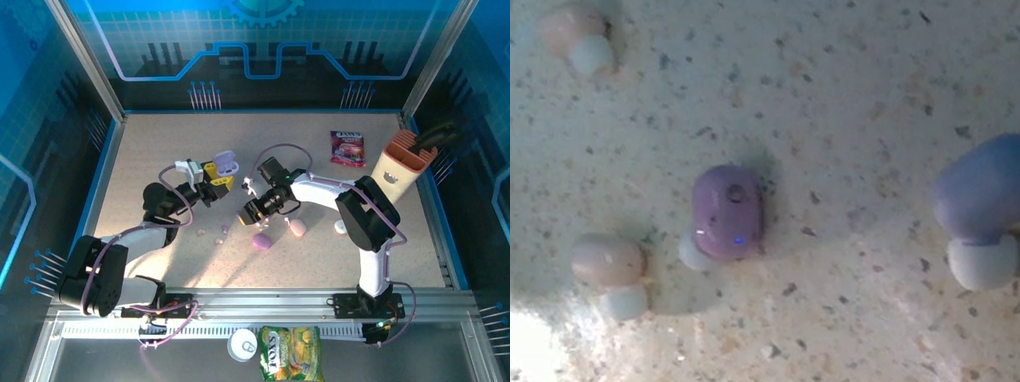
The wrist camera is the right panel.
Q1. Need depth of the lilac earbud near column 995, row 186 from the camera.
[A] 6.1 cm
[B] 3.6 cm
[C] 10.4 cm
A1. C

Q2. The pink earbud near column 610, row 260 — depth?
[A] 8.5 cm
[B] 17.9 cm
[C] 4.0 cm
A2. B

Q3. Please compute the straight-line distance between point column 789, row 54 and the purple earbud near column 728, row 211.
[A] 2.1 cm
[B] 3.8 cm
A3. B

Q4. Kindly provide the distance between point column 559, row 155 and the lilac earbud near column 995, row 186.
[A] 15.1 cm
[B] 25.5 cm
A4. A

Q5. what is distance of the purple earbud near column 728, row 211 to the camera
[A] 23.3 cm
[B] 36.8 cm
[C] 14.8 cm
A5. C

